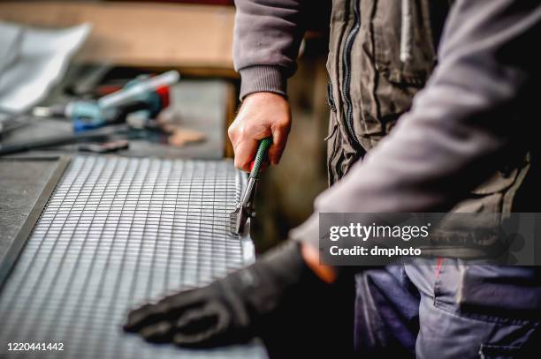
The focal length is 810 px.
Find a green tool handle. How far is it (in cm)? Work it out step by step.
Pixel: (260, 156)
Endpoints: (252, 177), (268, 137)
Size in pixels = sqrt((268 - 252)^2 + (177 - 137)^2) = 43 px
Real size ≈ 6.8 cm
Depth = focal length * real size / size in pixels = 810 * 6.8 / 43 = 128.1 cm
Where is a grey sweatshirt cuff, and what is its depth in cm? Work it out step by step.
Pixel: (262, 80)
Endpoints: (240, 80), (286, 79)
Size in pixels = sqrt((286 - 240)^2 + (80 - 79)^2) = 46 px
Real size ≈ 7.4 cm
Depth = focal length * real size / size in pixels = 810 * 7.4 / 46 = 130.3 cm
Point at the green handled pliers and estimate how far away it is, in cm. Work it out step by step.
Pixel: (249, 190)
Endpoints: (236, 234), (267, 138)
Size in pixels = sqrt((267 - 236)^2 + (234 - 138)^2) = 101 px
Real size ≈ 14.8 cm
Depth = focal length * real size / size in pixels = 810 * 14.8 / 101 = 118.7 cm
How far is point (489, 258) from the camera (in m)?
1.161
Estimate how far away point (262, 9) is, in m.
1.321
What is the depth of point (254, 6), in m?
1.327
